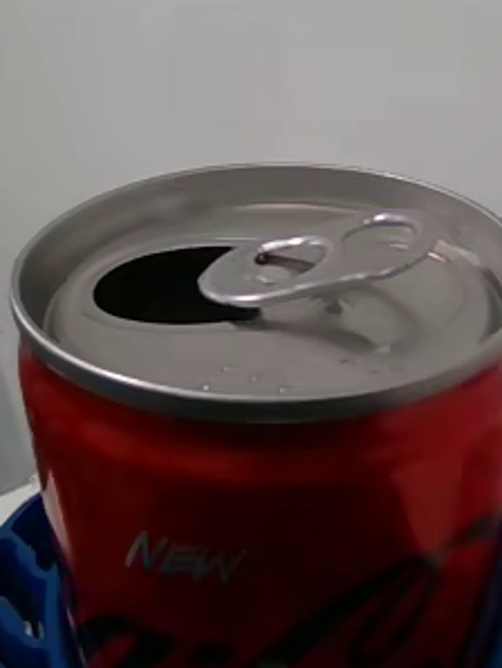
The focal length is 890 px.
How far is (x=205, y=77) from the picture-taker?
1.968ft

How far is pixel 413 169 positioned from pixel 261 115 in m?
0.143

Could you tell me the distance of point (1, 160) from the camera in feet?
3.631

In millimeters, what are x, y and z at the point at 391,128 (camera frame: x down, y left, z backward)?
(-108, -74, -452)

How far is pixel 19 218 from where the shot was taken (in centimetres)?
111.8

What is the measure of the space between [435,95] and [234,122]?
0.657 ft

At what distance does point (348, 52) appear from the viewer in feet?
1.508

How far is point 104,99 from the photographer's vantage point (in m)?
0.768

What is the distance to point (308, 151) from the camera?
0.523m

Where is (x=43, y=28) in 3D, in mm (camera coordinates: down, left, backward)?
(-301, 205, -840)

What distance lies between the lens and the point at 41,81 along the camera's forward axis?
89.3cm

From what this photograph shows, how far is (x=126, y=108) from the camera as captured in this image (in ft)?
2.400

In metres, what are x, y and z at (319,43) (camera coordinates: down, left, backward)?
(-0.163, -0.038, -0.479)

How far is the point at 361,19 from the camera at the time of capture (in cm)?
44.2
